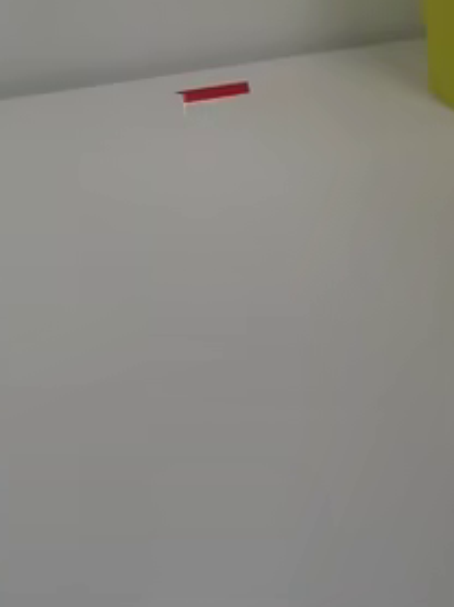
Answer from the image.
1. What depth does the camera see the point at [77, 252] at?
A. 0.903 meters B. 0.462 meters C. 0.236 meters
B
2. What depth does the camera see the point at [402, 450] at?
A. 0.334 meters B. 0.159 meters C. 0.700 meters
A
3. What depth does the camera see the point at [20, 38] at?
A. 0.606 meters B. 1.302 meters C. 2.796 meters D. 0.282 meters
A
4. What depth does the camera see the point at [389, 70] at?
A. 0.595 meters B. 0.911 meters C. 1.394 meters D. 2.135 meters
A
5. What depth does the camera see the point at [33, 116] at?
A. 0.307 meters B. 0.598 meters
B
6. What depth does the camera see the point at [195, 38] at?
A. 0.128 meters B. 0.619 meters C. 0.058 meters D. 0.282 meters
B
